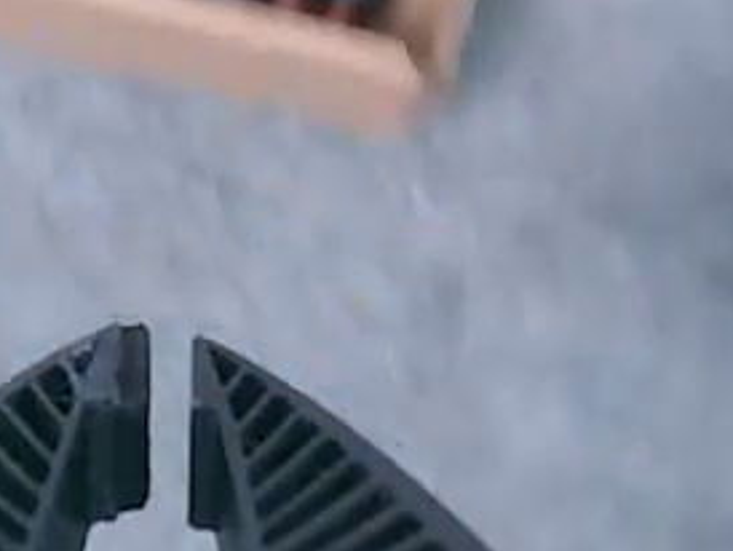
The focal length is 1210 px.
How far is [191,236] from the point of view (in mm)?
334

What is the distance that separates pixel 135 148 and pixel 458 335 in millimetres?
103

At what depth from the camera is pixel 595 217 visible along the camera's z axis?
34.5cm

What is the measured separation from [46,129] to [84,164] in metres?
0.015

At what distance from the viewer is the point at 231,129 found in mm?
339

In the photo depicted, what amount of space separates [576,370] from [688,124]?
7.6cm

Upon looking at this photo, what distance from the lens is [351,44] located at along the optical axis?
274mm

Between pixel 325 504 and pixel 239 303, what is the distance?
227mm

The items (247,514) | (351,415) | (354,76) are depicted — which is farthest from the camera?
(351,415)

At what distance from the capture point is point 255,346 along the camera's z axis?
1.090 ft

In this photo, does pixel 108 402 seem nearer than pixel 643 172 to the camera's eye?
Yes

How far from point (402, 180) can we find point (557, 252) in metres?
0.046

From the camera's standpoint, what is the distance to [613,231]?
0.344 m

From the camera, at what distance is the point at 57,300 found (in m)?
0.329

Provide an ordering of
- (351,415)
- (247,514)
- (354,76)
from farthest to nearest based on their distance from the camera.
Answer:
(351,415)
(354,76)
(247,514)

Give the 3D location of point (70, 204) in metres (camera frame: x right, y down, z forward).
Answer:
(-0.082, -0.019, 0.333)

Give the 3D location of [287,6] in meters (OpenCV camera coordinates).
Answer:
(-0.021, -0.075, 0.333)

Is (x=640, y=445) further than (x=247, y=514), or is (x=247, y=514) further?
(x=640, y=445)

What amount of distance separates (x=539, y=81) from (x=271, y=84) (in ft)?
0.272

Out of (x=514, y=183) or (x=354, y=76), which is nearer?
(x=354, y=76)

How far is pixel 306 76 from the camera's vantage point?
294 mm

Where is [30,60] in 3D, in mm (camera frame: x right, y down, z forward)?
(-96, -61, 337)

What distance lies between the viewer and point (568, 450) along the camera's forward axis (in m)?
0.335
